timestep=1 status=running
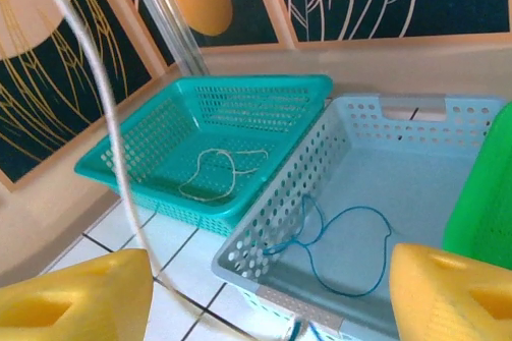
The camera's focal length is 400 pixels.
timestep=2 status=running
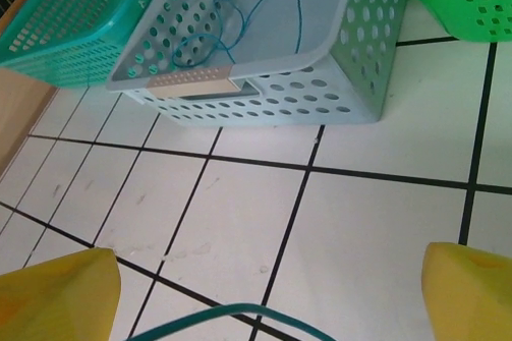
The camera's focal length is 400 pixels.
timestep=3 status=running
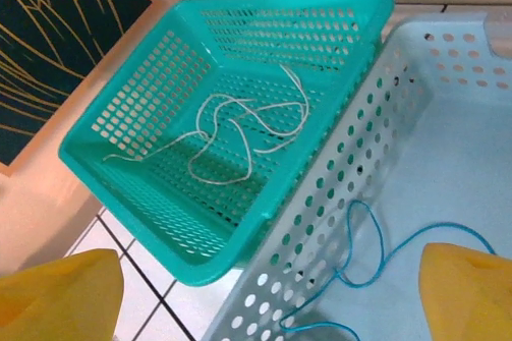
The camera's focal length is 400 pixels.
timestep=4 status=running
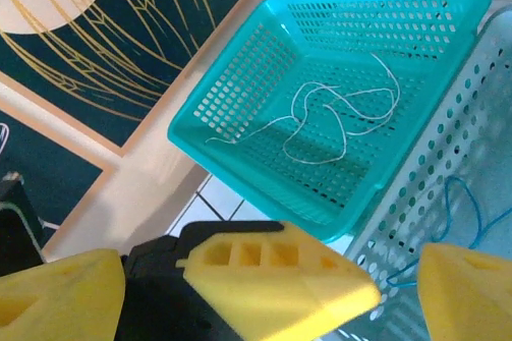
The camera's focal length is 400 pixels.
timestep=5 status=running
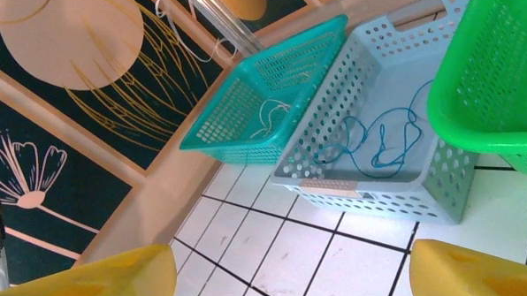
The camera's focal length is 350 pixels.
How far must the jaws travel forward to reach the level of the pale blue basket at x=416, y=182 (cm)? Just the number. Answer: 16.0
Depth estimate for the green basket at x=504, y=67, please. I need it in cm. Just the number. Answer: 34.3
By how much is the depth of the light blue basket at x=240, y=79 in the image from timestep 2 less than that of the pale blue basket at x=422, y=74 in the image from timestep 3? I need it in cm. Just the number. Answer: 9.9
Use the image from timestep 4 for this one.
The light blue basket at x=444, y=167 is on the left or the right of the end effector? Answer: right
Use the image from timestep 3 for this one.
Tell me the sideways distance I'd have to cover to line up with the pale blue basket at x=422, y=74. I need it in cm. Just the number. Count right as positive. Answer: 13.2
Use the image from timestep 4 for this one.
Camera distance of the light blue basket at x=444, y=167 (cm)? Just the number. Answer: 32.6
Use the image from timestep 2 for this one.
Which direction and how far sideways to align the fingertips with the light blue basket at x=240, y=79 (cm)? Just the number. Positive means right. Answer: -1.3
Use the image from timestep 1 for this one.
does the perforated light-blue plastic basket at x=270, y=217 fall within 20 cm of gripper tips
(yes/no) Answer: no
